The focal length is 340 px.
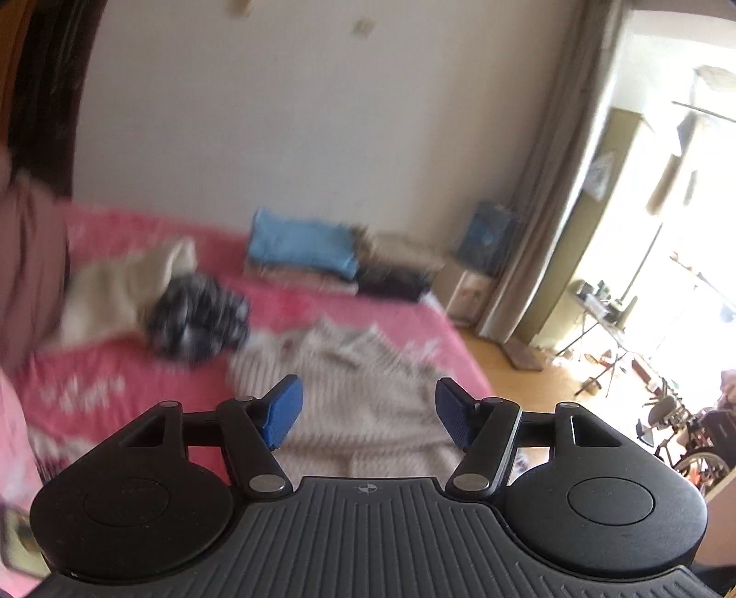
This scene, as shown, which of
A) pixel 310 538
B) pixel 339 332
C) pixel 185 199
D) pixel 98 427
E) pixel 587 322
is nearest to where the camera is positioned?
pixel 310 538

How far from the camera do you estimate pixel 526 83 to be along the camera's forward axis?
149.8 cm

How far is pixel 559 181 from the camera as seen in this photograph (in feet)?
4.943

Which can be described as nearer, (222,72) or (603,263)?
(222,72)

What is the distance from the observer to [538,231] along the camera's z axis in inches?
64.75

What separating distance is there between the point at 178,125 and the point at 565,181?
6.334ft

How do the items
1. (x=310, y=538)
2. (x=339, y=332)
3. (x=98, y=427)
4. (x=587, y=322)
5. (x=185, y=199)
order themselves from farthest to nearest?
1. (x=587, y=322)
2. (x=185, y=199)
3. (x=339, y=332)
4. (x=98, y=427)
5. (x=310, y=538)

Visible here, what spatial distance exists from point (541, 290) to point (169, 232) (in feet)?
6.359

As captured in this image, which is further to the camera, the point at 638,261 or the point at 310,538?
the point at 638,261

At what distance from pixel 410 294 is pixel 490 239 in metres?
1.019

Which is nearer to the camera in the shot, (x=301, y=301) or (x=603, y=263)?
(x=301, y=301)

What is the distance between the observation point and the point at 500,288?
1.811 metres

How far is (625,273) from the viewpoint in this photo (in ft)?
6.128

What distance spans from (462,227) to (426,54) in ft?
3.285

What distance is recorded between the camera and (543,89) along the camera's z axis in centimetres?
152.2

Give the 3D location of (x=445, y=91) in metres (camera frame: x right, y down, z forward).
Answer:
(0.390, -1.065, 1.492)

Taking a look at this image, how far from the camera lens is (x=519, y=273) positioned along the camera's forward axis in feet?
5.780

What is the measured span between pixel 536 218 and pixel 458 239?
49.7cm

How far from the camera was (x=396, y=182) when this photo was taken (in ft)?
5.685

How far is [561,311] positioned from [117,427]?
2.181 metres

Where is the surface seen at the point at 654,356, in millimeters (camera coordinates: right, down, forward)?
(2441, 470, 2179)

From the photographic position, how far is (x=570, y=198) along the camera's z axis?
1497 millimetres

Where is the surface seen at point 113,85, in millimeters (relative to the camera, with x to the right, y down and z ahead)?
(-1247, -1058, 1087)
